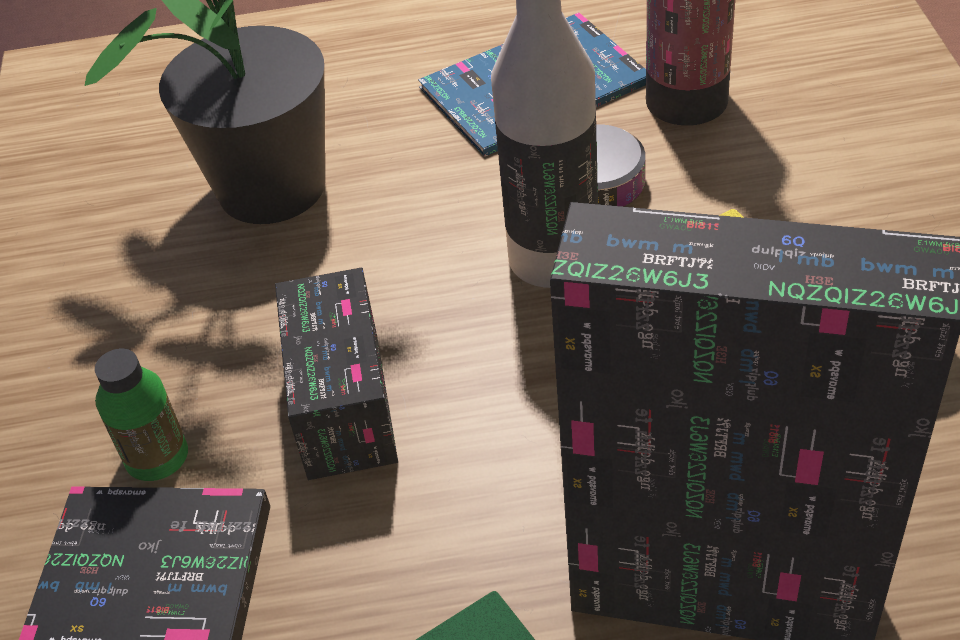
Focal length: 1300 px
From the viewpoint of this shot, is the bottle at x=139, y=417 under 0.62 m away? No.
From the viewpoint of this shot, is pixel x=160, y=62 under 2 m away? Yes.
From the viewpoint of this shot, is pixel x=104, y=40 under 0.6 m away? No.
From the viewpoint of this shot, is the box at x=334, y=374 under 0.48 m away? No.
